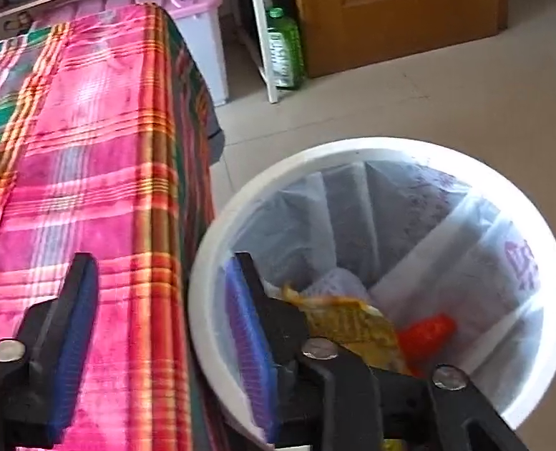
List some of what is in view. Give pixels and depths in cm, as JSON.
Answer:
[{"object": "yellow snack packet", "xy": [351, 321], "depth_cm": 32.1}, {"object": "white bin", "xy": [380, 285], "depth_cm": 40.1}, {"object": "orange-red scrap", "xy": [426, 331], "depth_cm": 35.4}]

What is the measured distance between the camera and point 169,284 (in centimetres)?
21.8

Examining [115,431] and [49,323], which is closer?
[49,323]

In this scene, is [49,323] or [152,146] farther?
[152,146]

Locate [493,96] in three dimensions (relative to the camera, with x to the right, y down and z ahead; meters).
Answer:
(0.644, -0.333, 1.132)

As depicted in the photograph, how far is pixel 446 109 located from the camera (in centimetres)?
110.7

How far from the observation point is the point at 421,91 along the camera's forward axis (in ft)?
3.83

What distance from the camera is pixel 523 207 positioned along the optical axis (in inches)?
10.96

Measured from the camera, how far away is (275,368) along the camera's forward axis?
8.1cm

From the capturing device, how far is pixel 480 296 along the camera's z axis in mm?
326

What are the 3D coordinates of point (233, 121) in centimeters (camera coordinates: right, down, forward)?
(-11.4, -27.3, 114.3)

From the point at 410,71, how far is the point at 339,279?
3.445 feet

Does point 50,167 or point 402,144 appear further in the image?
point 402,144

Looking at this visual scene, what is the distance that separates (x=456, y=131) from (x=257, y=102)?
1.806ft

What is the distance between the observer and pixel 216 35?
3.337ft

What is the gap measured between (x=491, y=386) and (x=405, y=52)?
47.62 inches

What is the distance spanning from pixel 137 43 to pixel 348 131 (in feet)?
2.48

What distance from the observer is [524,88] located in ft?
3.77
